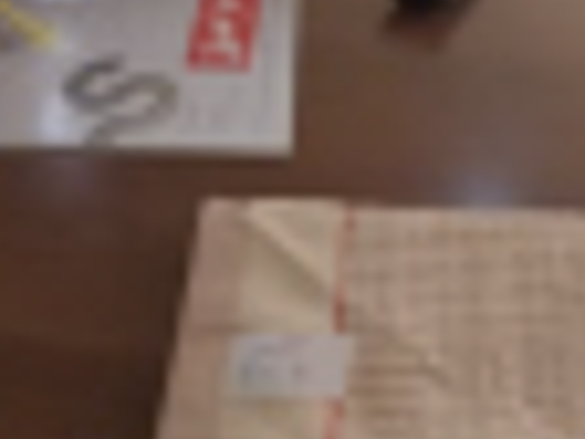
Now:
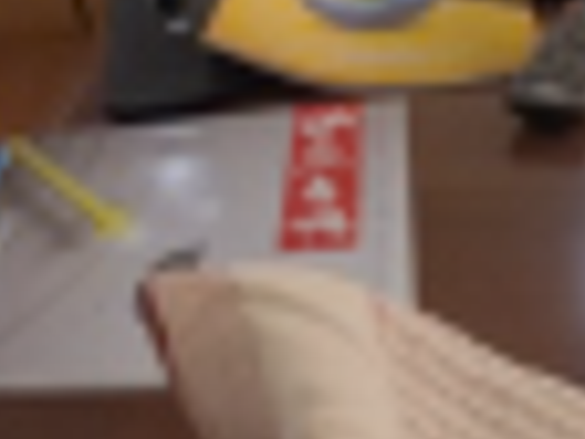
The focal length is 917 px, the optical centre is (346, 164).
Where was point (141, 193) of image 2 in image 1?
[70, 18]
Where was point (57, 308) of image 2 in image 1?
out of view
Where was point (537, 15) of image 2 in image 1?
out of view
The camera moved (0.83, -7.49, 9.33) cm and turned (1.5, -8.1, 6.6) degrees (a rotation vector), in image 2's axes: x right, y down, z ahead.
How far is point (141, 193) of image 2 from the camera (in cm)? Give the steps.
In image 1: (70, 18)
Lens distortion: too large to triangulate
Estimated depth ≈ 48.1 cm
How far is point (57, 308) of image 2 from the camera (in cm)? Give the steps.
In image 1: out of view, so can't triangulate
Estimated depth ≈ 41.3 cm
